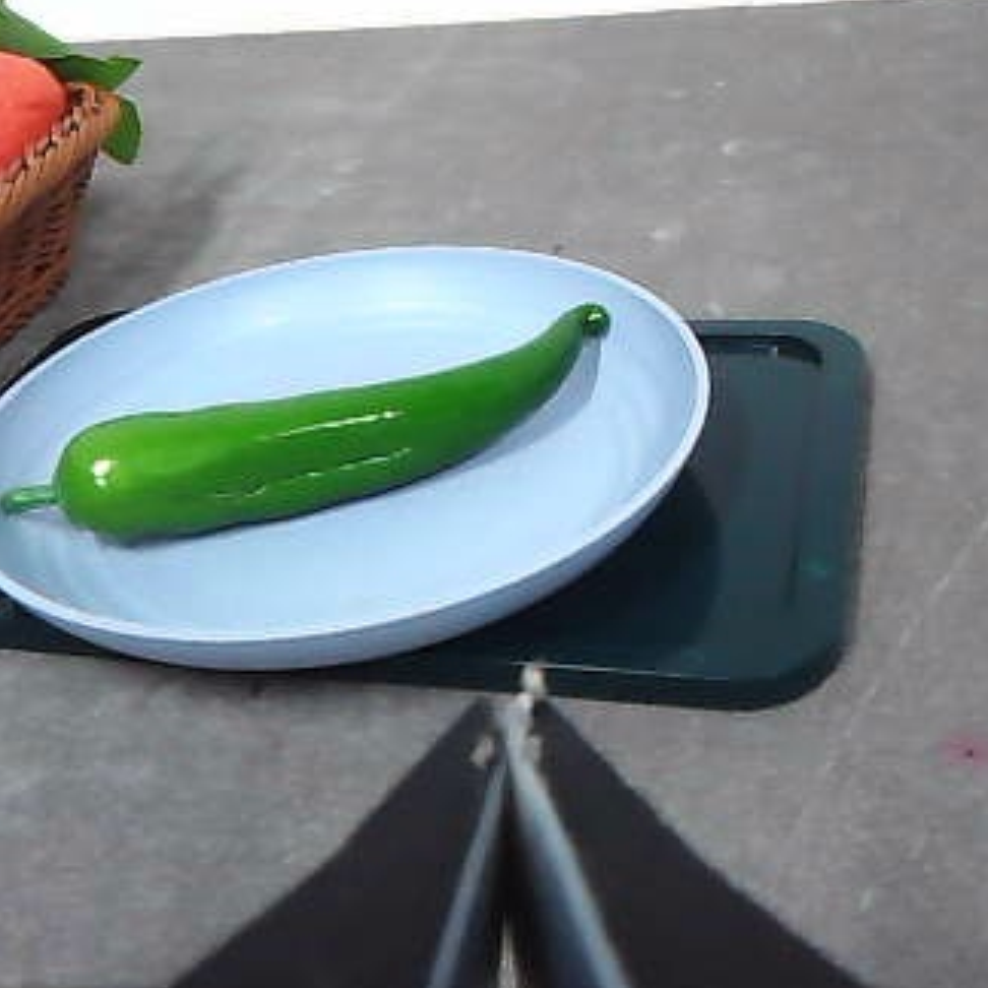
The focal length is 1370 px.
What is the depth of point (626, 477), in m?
0.351
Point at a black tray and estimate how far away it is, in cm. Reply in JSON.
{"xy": [724, 602], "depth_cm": 32.4}
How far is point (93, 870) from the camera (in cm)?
28.4
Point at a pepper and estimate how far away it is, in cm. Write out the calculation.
Location: (141, 474)
Opposite edges: (301, 394), (327, 504)
Size in pixels = sqrt((327 - 301)^2 + (504 - 394)^2) = 113 px
True size ≈ 2.9 cm
Distance = focal length * true size / size in pixels = 1370 * 2.9 / 113 = 35.2 cm
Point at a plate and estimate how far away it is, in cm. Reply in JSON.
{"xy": [413, 565], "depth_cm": 34.4}
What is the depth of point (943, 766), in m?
0.281
